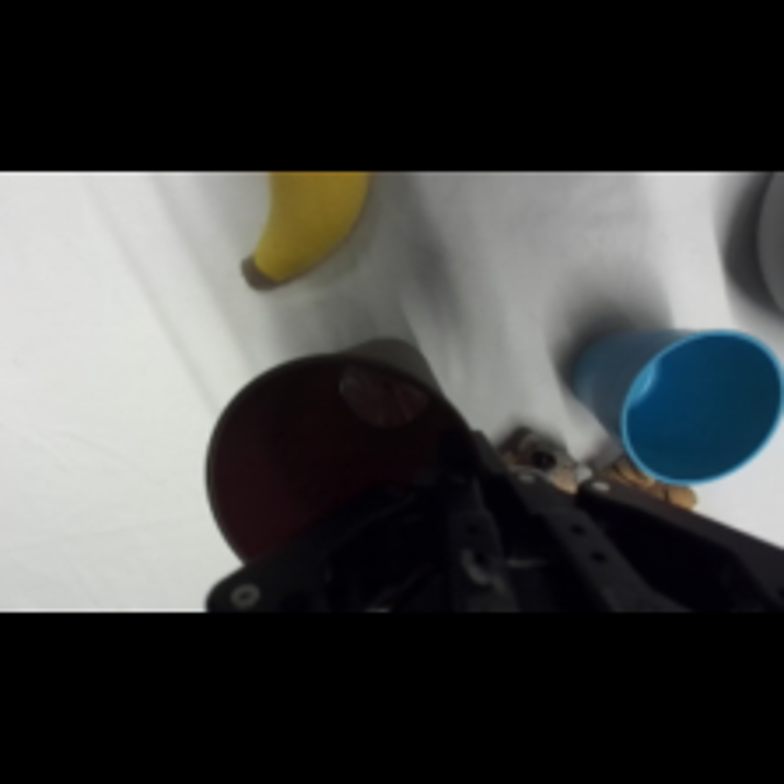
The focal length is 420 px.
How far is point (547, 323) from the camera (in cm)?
27.4
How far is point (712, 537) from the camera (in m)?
0.09
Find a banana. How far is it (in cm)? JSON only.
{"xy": [306, 222], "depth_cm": 22.4}
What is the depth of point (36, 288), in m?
0.26
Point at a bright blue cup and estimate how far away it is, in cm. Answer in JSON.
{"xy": [701, 407], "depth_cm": 25.1}
